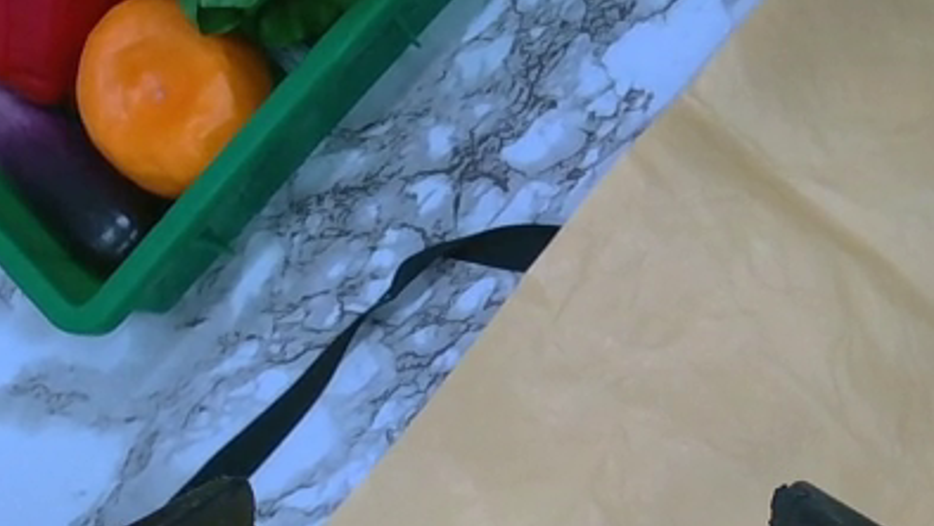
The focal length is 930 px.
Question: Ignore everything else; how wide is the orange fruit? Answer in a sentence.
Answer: The true width of the orange fruit is 7.5 cm.

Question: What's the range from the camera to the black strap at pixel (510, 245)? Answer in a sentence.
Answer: The z-distance from the camera to the black strap at pixel (510, 245) is 40.7 cm.

